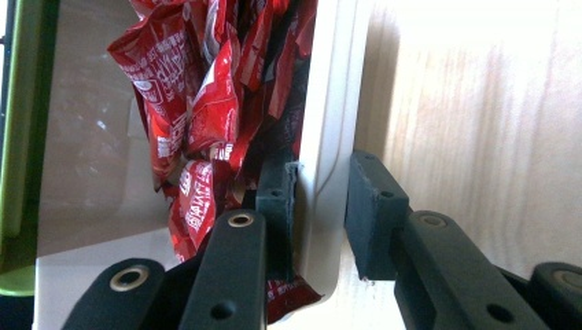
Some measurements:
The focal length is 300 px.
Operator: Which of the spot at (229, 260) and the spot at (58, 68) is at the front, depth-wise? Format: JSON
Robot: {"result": "spot at (229, 260)"}
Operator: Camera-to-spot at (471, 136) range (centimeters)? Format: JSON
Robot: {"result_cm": 11.2}
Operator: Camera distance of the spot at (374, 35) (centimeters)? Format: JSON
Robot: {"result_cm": 14.8}
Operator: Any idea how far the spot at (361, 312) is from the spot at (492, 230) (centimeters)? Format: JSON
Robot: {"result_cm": 7.3}
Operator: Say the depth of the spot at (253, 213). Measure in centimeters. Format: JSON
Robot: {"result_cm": 7.7}
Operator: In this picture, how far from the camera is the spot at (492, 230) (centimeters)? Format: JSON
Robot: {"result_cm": 10.5}
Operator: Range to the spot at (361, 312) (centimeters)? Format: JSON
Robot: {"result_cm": 14.5}
